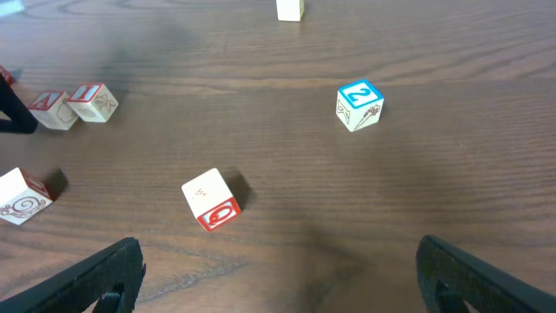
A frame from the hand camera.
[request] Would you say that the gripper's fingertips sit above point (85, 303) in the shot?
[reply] Yes.
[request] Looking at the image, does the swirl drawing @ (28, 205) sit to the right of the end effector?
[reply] no
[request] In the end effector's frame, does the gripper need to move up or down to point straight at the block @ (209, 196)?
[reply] You'd move down.
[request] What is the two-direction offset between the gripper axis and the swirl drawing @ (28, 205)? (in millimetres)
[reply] Move 208 mm left and 64 mm down.
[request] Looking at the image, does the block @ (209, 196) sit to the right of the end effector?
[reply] no
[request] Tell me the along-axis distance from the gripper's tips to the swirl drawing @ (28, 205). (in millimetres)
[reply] About 122 mm, forward only.
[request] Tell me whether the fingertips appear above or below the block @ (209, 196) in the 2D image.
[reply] In the 2D image, the fingertips are below the block @ (209, 196).
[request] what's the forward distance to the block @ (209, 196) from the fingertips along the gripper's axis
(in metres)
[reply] Approximately 0.102 m.
